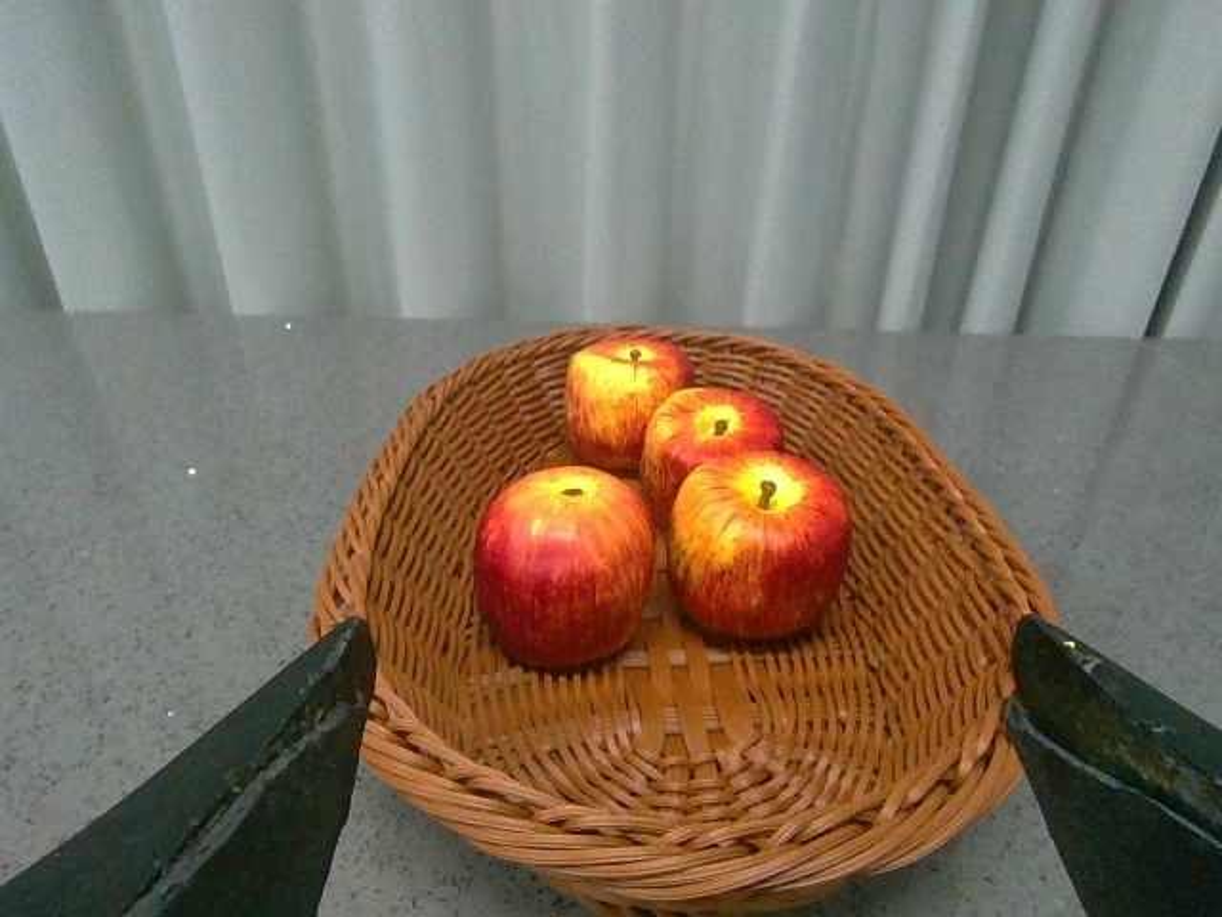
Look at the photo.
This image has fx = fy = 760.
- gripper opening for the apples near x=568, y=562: 2.5 in
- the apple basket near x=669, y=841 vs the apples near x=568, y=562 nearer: the apple basket
